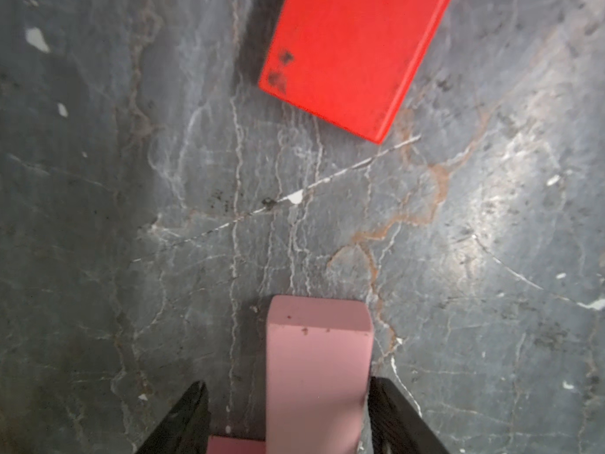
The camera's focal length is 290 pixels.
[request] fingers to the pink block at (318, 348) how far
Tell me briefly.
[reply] Approximately 0.027 m.
